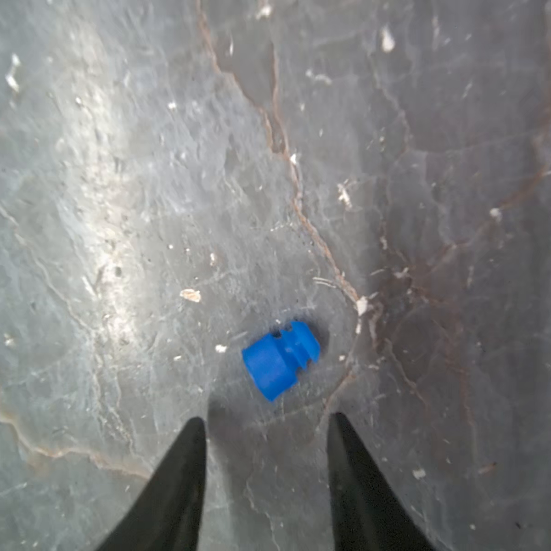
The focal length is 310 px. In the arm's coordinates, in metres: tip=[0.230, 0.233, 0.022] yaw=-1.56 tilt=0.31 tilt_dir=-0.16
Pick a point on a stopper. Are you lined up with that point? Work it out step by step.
Stopper: at (278, 360)
Going straight down, the gripper lands at: (262, 419)
Gap right in the picture ≈ 0.004 m
Gap up in the picture ≈ 0.024 m
Picture right, in the arm's axes = (cos(yaw), sin(yaw)) = (cos(-1.56), sin(-1.56)) = (0.011, -1.000)
Picture up, in the arm's axes = (-sin(yaw), cos(yaw)) = (1.000, 0.011)
Move = gap right × picture right + gap up × picture up = 0.004 × (0.011, -1.000) + 0.024 × (1.000, 0.011) = (0.024, -0.004) m
Target = tip + move = (0.230, 0.233) + (0.024, -0.004) = (0.254, 0.229) m
Length of the move = √(0.024² + (-0.004)²) = 0.024 m
Lined up (within 0.02 m)? 0.024 ≥ 0.02, so no
